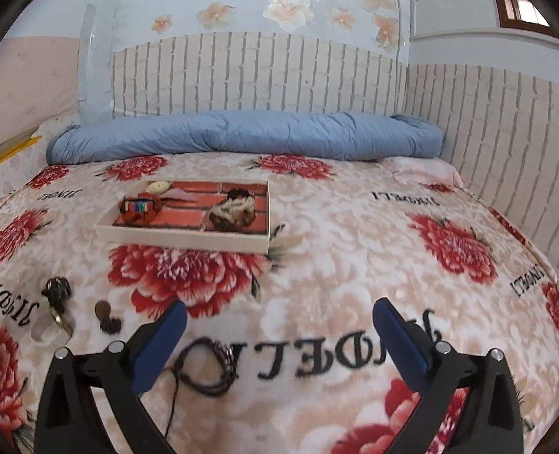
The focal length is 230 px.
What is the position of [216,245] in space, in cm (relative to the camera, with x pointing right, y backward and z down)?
(-9.9, -34.7, 2.8)

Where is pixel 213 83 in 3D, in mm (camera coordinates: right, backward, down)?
(-365, -1036, -793)

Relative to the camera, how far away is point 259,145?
0.83 meters

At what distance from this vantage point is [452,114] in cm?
77.9

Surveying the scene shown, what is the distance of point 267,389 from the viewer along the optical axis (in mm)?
179

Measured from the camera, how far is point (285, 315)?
26.6cm

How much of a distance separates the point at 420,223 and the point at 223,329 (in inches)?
20.14

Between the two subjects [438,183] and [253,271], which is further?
[438,183]

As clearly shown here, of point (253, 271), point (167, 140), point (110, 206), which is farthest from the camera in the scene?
point (167, 140)

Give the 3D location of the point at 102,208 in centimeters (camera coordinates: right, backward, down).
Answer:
(-42.7, -42.5, -4.8)

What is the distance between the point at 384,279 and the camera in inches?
12.71

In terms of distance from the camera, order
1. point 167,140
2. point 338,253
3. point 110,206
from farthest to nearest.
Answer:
point 167,140 → point 110,206 → point 338,253

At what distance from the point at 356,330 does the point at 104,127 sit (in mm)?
1221

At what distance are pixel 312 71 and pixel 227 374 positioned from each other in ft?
4.46

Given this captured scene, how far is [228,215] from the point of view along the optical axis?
39.0 cm

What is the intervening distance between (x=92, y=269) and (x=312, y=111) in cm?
127.6

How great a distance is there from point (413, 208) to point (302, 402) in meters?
0.58

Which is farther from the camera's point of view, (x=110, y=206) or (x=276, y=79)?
(x=276, y=79)

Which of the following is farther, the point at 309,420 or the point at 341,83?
the point at 341,83

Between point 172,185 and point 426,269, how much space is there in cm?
60.0

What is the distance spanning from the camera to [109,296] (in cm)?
24.3

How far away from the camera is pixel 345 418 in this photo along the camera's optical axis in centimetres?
14.8

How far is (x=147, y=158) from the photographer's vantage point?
75.1 cm
